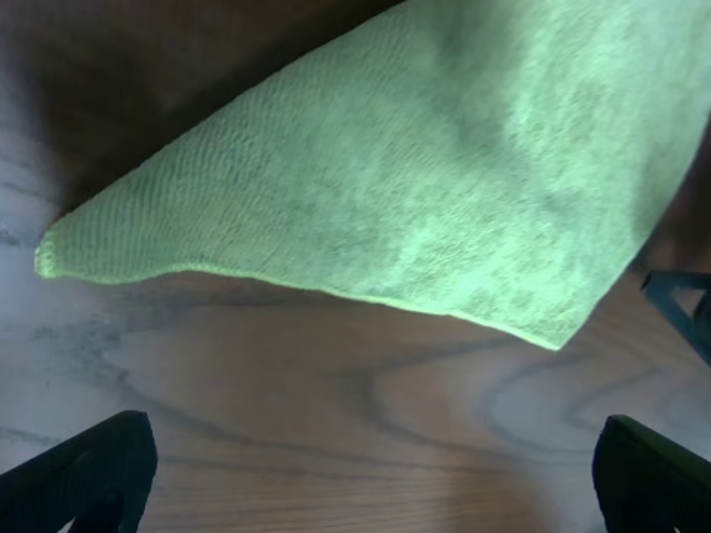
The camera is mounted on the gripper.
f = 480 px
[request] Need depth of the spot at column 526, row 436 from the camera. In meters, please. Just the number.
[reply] 0.321
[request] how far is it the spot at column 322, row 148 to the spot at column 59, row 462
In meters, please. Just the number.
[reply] 0.113
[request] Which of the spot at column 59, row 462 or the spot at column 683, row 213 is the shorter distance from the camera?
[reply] spot at column 59, row 462
